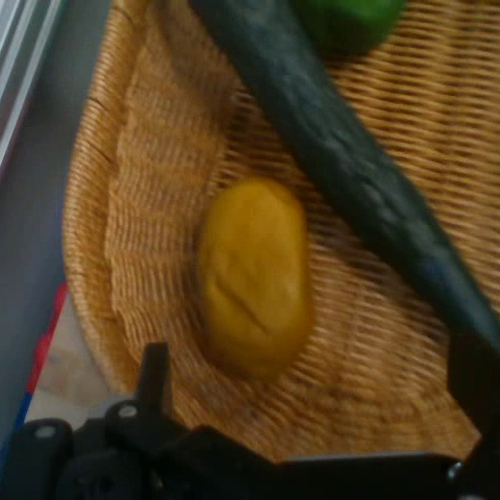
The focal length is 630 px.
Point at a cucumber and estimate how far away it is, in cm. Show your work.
Position in the image: (260, 35)
Opposite edges: (330, 203), (392, 160)
Size in pixels = √((392 − 330)² + (203 − 160)²) = 75 px
True size ≈ 3.2 cm
Depth = focal length × true size ÷ size in pixels = 630 × 3.2 ÷ 75 = 26.9 cm
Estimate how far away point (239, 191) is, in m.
0.29
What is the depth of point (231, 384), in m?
0.30
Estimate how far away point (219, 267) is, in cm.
28.1
